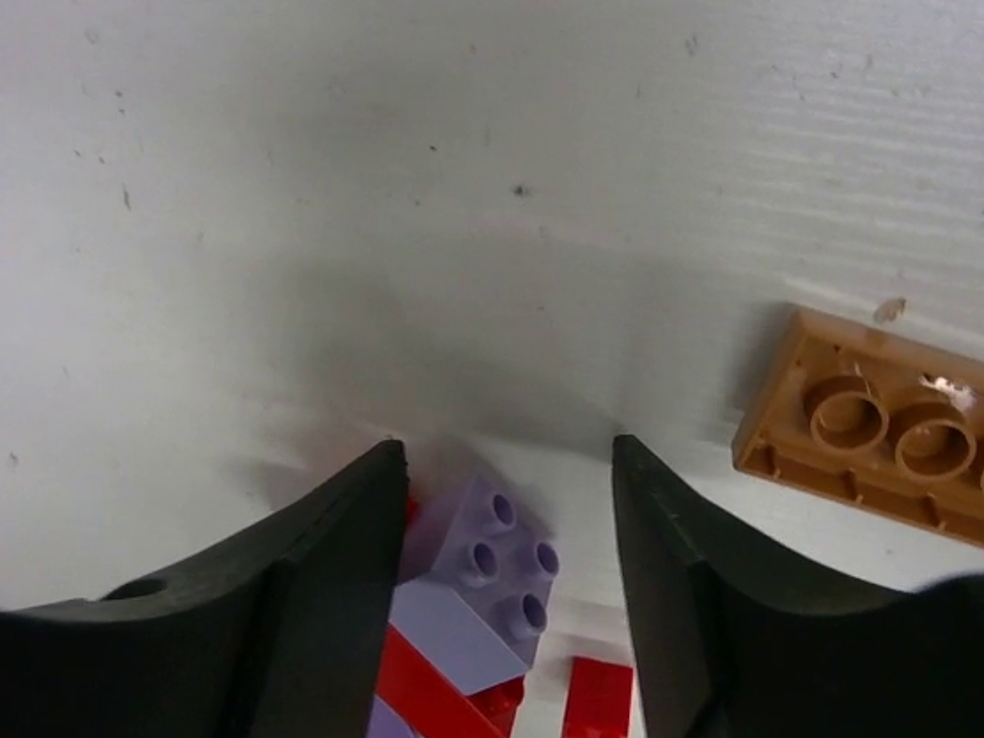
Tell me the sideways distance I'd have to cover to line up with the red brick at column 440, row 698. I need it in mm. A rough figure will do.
left 16
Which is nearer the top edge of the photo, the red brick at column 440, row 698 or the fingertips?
the fingertips
